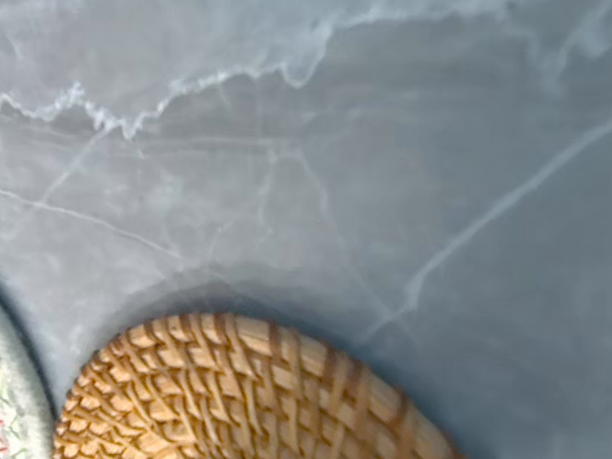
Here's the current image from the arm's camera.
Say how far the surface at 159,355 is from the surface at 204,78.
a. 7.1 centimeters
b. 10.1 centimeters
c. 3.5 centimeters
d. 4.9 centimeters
d. 4.9 centimeters
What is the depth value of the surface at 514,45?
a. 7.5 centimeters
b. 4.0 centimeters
a. 7.5 centimeters
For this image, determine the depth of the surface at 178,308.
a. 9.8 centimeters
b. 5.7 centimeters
a. 9.8 centimeters
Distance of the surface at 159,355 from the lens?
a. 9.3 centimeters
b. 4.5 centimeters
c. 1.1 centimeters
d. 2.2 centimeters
a. 9.3 centimeters
